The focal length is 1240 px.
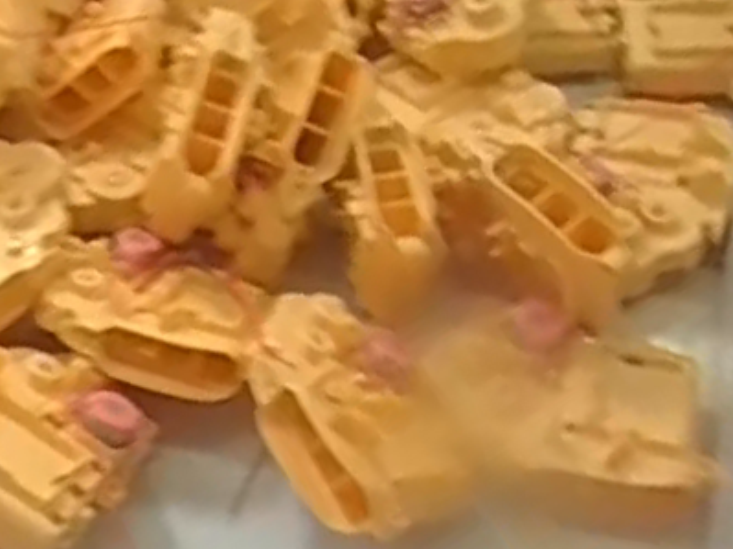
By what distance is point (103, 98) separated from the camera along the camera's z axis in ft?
1.704

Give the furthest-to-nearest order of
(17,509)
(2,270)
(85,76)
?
(85,76) → (2,270) → (17,509)

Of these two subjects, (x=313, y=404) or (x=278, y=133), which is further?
(x=278, y=133)

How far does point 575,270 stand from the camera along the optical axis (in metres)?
0.449

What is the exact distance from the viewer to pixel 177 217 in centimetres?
48.4

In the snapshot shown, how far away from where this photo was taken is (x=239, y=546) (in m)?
0.445

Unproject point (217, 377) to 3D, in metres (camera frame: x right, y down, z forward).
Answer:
(-0.055, 0.038, 0.455)

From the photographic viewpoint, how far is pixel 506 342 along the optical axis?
0.462 meters

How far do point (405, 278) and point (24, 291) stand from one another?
0.144 meters

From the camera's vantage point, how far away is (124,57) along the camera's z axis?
51.2 centimetres

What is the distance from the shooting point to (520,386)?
1.485 ft

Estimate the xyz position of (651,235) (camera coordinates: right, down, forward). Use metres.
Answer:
(0.111, -0.016, 0.500)

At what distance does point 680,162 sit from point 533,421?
150mm

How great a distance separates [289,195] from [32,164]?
10.5 cm

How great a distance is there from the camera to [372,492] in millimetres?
409

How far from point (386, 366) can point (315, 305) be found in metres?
0.035

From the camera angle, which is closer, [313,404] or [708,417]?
[313,404]

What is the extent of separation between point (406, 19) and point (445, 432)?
19.6 centimetres

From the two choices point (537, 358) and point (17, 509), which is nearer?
point (17, 509)

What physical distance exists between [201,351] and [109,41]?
14.5cm

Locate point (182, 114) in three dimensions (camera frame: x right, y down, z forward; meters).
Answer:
(-0.070, -0.061, 0.466)

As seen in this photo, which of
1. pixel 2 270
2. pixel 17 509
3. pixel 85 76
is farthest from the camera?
pixel 85 76

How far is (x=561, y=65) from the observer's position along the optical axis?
1.978ft
